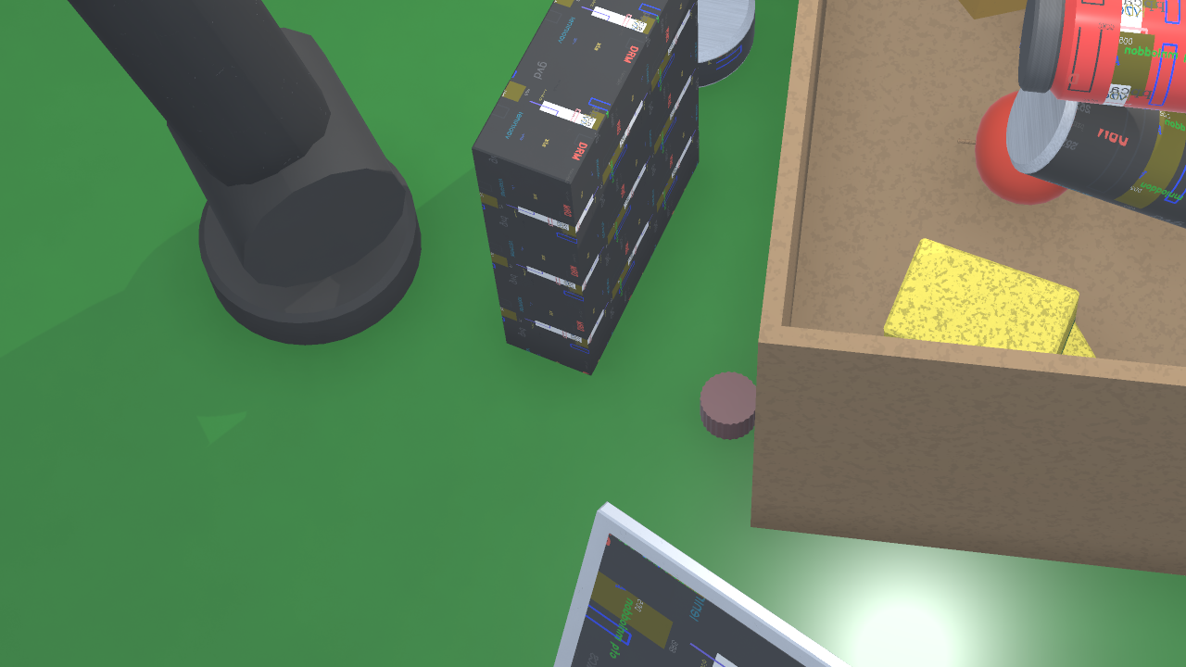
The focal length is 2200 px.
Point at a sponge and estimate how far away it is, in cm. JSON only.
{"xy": [979, 303], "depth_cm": 117.1}
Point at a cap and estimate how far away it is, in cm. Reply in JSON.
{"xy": [728, 405], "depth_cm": 120.9}
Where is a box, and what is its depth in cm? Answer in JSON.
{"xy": [587, 168], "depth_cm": 107.7}
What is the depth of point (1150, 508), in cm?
110.2
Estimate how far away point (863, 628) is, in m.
1.167
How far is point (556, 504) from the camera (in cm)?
120.8
